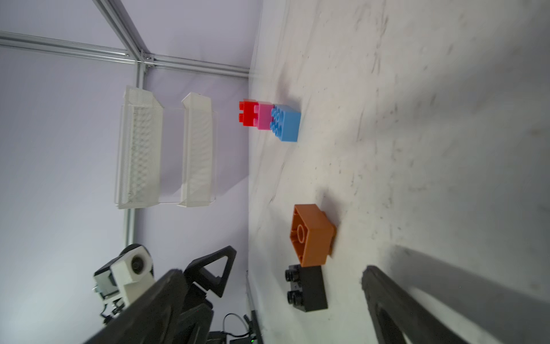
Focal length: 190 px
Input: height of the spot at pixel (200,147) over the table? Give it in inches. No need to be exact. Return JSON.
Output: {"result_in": 6}
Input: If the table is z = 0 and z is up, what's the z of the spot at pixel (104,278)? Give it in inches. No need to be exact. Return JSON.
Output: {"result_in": 8}
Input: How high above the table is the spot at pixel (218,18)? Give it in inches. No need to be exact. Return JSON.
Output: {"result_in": 4}
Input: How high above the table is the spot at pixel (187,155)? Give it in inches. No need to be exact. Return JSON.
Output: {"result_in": 8}
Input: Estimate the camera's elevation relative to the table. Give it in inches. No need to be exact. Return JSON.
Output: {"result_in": 3}
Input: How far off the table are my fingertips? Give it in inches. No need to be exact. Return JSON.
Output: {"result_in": 2}
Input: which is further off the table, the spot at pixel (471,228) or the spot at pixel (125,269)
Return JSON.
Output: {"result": "spot at pixel (125,269)"}
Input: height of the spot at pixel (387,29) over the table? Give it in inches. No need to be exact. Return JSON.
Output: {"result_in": 0}
